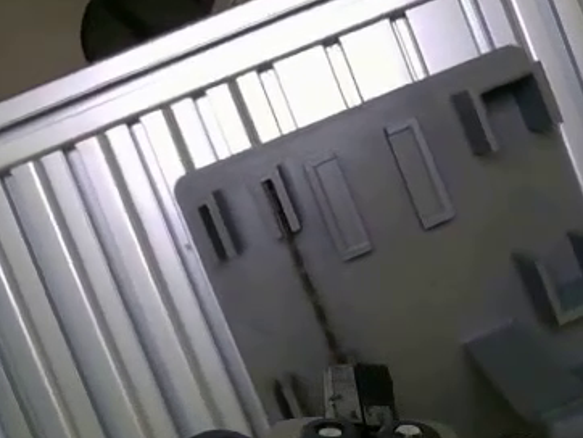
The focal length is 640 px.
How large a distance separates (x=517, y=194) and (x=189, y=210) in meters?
0.179

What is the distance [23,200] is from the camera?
36.5cm

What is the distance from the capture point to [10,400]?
1.217ft

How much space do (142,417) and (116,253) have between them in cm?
9.6

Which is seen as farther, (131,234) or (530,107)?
(131,234)

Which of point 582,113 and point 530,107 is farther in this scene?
point 582,113

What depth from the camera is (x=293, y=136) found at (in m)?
0.347

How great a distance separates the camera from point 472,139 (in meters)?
0.334

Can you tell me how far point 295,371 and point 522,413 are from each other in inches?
5.56

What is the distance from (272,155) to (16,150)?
14.6cm

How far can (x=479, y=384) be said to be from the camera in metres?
0.356

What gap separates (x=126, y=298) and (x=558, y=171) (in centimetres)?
25.2

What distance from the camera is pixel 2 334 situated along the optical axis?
0.370 metres

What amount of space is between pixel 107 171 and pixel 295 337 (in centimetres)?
14.1

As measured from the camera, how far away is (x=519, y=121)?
0.343 meters

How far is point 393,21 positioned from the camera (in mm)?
350

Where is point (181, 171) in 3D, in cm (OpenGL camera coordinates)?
(-6.2, 2.7, -35.8)

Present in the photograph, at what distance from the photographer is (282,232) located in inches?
13.42

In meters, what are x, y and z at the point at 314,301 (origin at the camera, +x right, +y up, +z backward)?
(0.013, -0.046, -0.354)

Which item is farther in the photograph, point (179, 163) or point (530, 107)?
point (179, 163)

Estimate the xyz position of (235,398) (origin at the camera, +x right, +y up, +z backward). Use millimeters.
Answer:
(-32, -102, -367)
